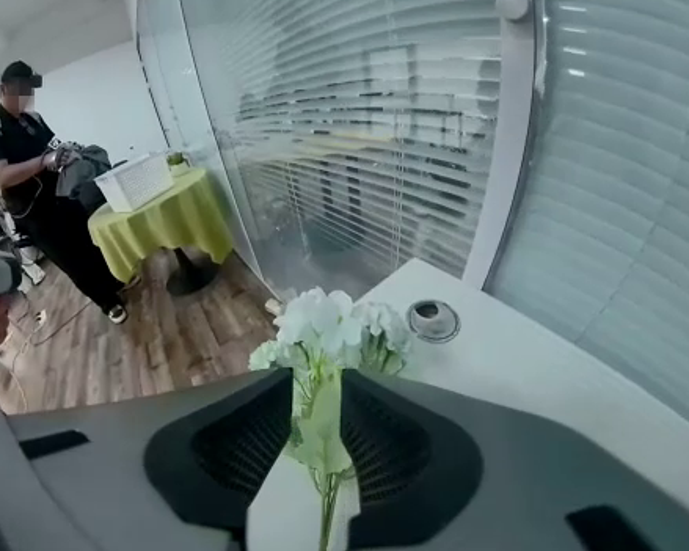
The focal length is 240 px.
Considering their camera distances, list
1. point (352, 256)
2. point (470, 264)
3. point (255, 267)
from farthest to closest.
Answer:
point (255, 267) → point (352, 256) → point (470, 264)

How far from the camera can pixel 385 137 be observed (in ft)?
1.072

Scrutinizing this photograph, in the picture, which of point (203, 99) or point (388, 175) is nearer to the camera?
point (388, 175)

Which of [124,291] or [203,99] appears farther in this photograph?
[124,291]

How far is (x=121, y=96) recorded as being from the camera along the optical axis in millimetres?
1727

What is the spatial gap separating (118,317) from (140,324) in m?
0.250

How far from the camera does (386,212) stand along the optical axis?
41.1cm

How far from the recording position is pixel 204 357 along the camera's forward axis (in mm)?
1140

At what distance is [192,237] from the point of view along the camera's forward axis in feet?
3.803

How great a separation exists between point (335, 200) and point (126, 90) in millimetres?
3663

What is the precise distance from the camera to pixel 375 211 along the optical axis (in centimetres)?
42.8

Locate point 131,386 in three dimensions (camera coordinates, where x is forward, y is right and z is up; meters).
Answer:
(0.972, -1.180, -0.662)

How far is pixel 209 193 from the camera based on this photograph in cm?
121.0

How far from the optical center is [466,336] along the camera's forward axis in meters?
0.282

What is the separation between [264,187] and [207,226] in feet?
2.369

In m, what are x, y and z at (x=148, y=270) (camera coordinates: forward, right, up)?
(1.737, -1.771, 0.019)

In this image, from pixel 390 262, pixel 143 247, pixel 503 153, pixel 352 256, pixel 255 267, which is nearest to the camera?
pixel 503 153

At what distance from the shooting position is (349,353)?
0.155 metres

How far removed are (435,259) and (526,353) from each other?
189mm

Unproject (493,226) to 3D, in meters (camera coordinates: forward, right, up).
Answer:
(0.271, 0.186, 0.057)

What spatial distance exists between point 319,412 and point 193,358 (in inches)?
52.25

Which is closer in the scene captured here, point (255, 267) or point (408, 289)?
point (408, 289)

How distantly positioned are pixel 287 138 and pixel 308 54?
0.212m
